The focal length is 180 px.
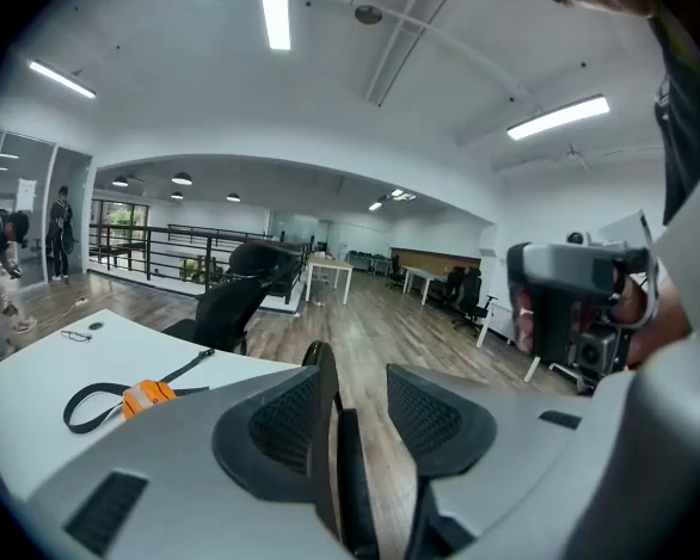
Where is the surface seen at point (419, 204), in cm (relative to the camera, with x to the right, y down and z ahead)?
(217.3, -236.3, 512.9)

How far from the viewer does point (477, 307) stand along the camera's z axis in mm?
2889

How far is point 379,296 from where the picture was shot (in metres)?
4.42

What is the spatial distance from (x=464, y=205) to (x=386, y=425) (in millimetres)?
3300

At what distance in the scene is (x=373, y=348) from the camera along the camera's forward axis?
2.03m

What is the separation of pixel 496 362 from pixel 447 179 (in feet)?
9.57

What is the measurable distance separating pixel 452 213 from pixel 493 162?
6.338 feet

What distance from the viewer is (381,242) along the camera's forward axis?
5.36 metres

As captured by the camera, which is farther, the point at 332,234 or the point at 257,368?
the point at 332,234

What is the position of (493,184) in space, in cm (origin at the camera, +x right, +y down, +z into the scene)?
(280.4, -188.2, 266.8)

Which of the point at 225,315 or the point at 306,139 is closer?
the point at 225,315

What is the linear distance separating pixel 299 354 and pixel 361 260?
14.003 ft

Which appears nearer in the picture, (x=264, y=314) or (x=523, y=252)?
(x=523, y=252)

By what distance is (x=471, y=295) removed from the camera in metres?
2.91

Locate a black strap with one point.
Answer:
(190, 367)

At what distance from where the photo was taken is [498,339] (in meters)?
2.63

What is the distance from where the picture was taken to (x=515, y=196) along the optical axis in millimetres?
2449

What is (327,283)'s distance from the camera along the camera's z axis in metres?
4.80
